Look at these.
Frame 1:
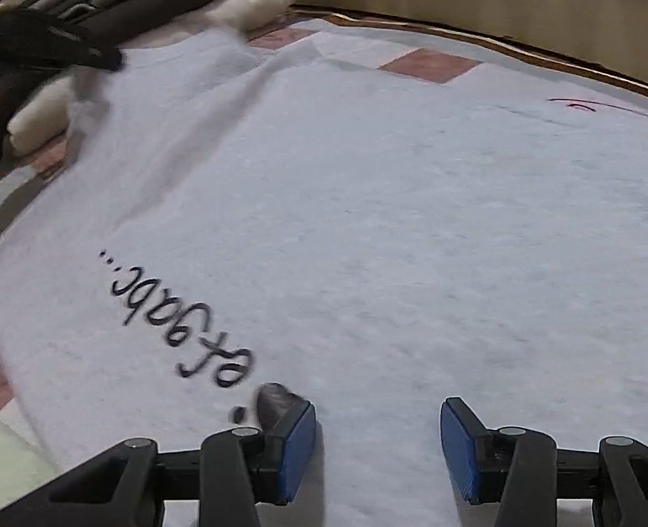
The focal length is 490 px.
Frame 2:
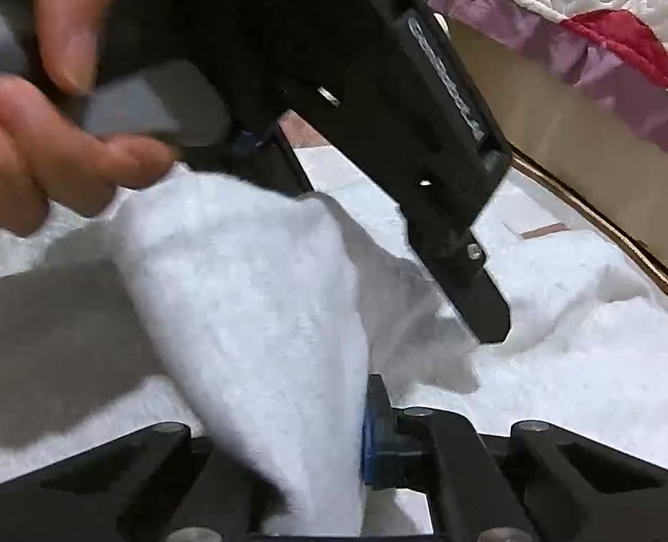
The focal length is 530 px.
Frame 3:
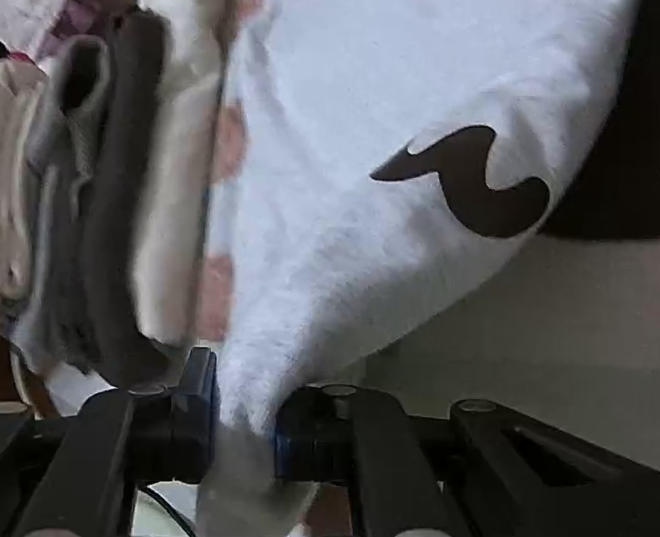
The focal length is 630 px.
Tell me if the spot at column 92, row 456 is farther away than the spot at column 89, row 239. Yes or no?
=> No
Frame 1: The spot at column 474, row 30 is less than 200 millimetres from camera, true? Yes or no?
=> No
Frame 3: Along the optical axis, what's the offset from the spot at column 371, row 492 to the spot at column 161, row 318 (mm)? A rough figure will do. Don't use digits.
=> Four hundred twenty-seven millimetres
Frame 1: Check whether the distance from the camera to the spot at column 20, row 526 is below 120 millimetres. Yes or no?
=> Yes
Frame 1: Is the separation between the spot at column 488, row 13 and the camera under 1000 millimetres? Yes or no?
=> Yes
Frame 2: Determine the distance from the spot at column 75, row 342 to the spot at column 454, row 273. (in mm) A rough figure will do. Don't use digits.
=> One hundred forty-nine millimetres
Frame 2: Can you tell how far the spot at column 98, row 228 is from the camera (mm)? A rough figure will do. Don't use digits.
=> Two hundred fifty-one millimetres
